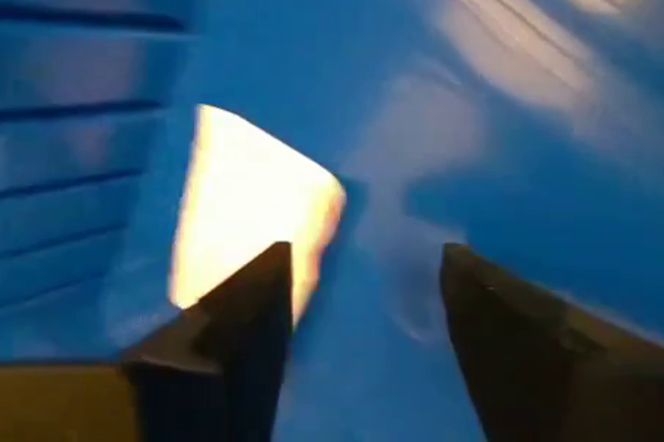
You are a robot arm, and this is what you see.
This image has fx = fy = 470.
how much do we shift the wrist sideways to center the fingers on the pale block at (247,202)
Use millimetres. 35 mm to the left or so.
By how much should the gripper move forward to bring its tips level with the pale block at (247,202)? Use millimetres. 41 mm.
